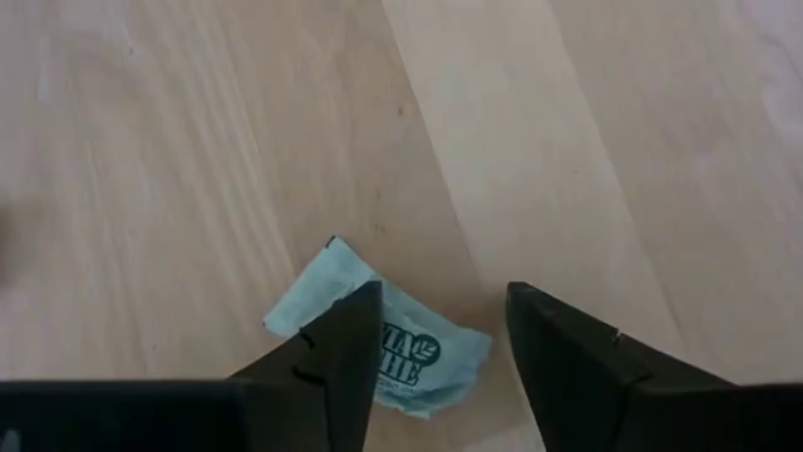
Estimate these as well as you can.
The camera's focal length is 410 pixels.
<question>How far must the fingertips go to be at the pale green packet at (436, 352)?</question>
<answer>About 1.4 centimeters.</answer>
